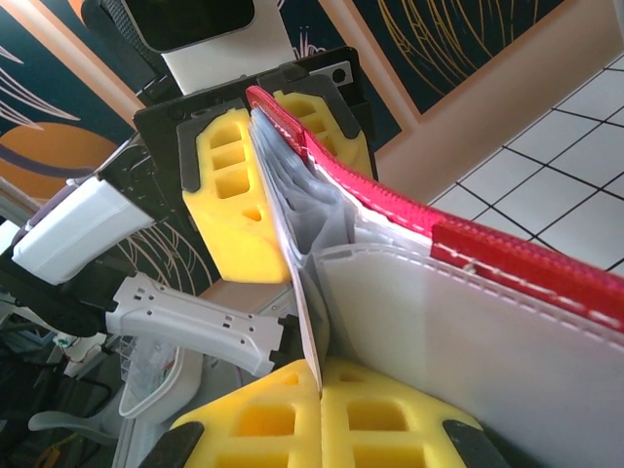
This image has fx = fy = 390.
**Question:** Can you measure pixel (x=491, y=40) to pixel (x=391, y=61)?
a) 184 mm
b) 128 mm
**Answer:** a

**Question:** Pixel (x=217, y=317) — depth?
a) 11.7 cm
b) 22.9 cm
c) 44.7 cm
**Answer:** c

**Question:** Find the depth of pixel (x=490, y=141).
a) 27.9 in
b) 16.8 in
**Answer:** a

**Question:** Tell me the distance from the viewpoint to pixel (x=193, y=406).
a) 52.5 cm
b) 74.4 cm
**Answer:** b

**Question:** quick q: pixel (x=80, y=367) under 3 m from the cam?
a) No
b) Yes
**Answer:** b

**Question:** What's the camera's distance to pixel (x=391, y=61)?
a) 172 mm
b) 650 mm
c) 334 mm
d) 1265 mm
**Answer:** b

